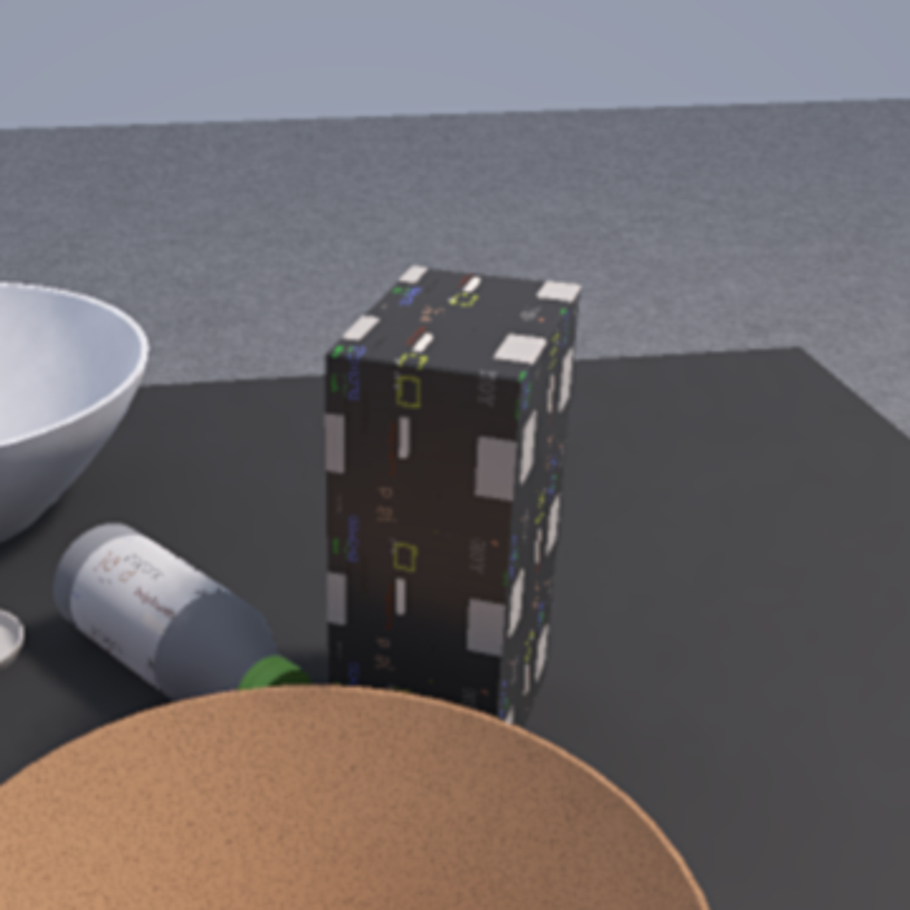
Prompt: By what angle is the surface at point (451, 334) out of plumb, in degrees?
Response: About 90°.

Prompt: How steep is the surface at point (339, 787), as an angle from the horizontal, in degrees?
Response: About 45°.

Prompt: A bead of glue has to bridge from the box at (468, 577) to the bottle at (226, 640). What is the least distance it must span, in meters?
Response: About 0.015 m.

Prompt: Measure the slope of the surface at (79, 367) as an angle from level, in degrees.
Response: About 55°.

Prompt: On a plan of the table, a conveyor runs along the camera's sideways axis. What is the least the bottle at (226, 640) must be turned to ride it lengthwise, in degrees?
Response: About 44°.

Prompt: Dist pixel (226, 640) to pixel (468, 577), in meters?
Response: About 0.121 m.

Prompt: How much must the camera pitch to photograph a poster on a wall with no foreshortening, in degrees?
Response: About 26°.

